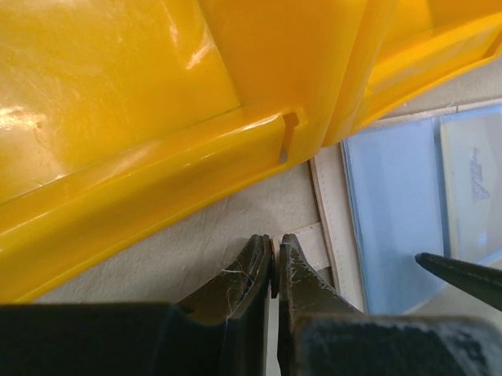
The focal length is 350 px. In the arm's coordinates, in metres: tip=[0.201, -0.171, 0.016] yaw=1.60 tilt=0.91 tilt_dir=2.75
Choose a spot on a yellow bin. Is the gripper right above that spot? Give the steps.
Yellow bin: at (138, 95)
Going straight down, the gripper lands at: (270, 241)
Gap right in the picture ≈ -0.053 m
Gap up in the picture ≈ 0.057 m
Picture right, in the arm's axes = (cos(yaw), sin(yaw)) = (cos(1.60), sin(1.60)) = (-0.029, 1.000)
Picture up, in the arm's axes = (-sin(yaw), cos(yaw)) = (-1.000, -0.029)
Move = gap right · picture right + gap up · picture up = -0.053 · (-0.029, 1.000) + 0.057 · (-1.000, -0.029) = (-0.055, -0.055) m
Goal = tip + move = (0.201, -0.171) + (-0.055, -0.055) = (0.146, -0.226) m
Distance to move = √((-0.055)² + (-0.055)²) = 0.078 m
Lined up (within 0.02 m)? 0.078 ≥ 0.02, so no
